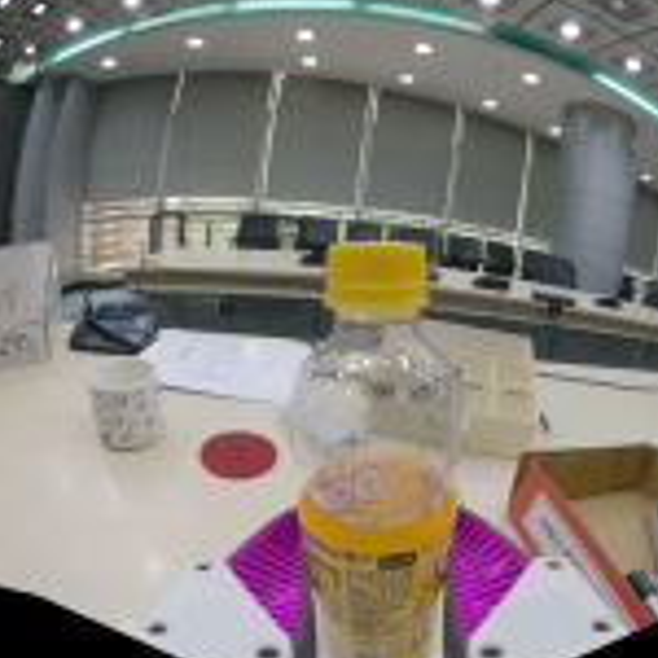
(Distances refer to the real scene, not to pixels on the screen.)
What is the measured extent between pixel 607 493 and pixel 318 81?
5.70 metres

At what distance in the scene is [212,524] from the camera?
0.30 metres

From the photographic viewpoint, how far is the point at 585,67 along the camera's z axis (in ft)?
8.25

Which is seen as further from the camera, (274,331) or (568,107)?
(568,107)

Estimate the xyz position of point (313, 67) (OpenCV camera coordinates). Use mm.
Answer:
(-326, -3483, 4227)

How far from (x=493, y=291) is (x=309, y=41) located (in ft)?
11.71

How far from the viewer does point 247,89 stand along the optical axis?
4.48 metres

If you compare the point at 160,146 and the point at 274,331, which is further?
the point at 160,146

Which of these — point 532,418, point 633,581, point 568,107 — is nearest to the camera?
point 633,581

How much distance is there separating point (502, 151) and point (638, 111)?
2.70m

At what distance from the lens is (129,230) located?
4740mm

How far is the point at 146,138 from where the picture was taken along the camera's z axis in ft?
14.46

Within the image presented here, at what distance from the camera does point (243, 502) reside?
338 mm

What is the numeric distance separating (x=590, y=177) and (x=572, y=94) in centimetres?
108.0

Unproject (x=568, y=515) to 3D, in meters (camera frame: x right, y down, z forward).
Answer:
(0.191, 0.150, 0.239)

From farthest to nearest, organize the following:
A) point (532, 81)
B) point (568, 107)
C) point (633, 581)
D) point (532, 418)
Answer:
point (568, 107) → point (532, 81) → point (532, 418) → point (633, 581)

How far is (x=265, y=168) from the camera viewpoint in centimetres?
490.5

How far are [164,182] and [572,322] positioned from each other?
5.04m

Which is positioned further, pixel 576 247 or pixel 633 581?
pixel 576 247

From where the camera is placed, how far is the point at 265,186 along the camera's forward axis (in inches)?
195.93

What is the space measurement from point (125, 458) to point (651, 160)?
7.01 metres

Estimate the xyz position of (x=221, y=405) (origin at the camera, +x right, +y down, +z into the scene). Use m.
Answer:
(-0.153, 0.104, 0.517)

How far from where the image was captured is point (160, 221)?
15.551ft
